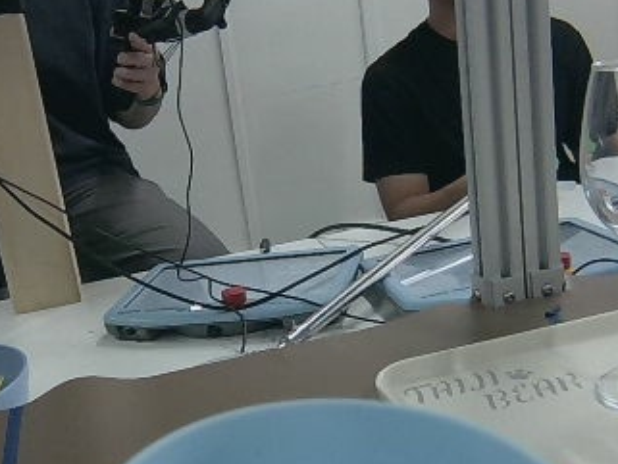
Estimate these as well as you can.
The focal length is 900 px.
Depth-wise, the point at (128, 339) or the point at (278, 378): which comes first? The point at (278, 378).
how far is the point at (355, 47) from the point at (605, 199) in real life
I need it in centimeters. 216.1 cm.
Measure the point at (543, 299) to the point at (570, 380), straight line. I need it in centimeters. 14.1 cm.
